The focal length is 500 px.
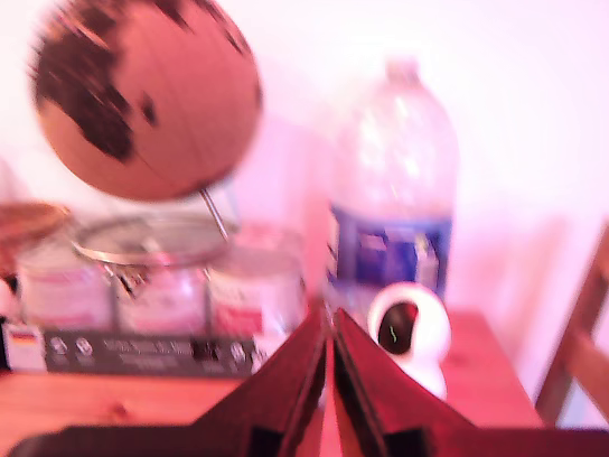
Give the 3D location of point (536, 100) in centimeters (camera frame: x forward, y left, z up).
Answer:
(63.8, -29.7, 16.4)

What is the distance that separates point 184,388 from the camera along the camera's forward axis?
0.54 meters

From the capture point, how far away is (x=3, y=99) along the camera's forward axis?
2.409 feet

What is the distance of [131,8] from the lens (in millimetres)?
480

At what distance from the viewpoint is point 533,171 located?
0.67 metres

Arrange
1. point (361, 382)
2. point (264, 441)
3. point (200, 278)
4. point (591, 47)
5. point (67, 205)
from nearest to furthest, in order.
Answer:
point (264, 441) < point (361, 382) < point (200, 278) < point (591, 47) < point (67, 205)

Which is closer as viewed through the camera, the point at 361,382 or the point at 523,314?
the point at 361,382

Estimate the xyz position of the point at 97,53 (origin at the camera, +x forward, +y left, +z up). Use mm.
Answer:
(481, 194, 165)

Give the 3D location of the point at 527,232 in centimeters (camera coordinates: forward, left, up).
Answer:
(69.5, -31.0, -0.5)

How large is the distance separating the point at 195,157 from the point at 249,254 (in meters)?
0.13

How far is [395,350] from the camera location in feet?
1.62

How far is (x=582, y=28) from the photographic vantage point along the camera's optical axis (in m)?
0.60

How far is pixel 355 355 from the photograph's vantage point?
103 mm

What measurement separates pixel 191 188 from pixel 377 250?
0.22 m

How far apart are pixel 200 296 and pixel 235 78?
0.23m

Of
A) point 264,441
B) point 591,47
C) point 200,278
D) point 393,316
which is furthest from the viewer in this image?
point 591,47

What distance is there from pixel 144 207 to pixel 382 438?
0.72 m

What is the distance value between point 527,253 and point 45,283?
1.985 feet

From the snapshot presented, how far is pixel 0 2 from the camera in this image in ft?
2.26

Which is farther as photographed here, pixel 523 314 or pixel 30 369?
pixel 523 314

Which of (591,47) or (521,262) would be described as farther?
(521,262)

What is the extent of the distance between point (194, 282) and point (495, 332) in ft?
1.51

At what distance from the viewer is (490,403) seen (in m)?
0.52
